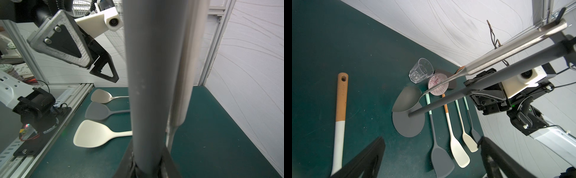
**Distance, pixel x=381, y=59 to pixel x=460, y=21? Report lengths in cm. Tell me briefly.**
The 3D distance between pixel x=381, y=59 and pixel x=460, y=21 comes to 44.5 cm.

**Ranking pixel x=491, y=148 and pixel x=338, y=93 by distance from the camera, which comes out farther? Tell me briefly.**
Of pixel x=491, y=148 and pixel x=338, y=93, the one farther from the camera is pixel x=338, y=93.

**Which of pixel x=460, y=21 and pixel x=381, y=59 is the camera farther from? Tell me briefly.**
As for pixel x=460, y=21 and pixel x=381, y=59, the farther away is pixel x=460, y=21.

